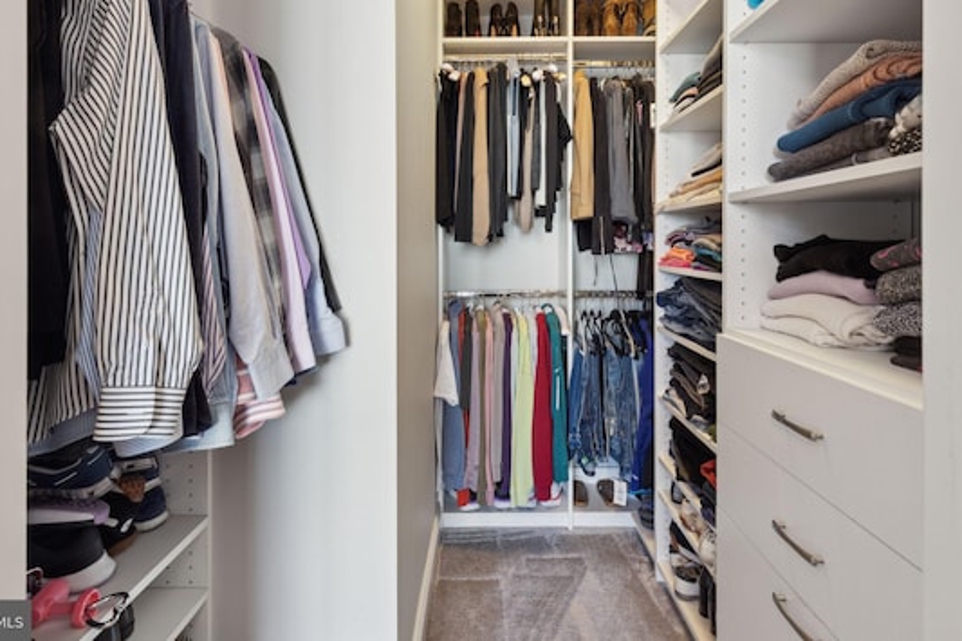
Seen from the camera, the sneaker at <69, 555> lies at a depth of 40.5 inches.
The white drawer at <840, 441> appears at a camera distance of 41.4 inches.
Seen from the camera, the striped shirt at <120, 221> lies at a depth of 35.3 inches.
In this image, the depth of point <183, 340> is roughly 36.3 inches.
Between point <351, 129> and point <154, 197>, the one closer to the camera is point <154, 197>.
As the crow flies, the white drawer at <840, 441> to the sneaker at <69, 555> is 54.7 inches.
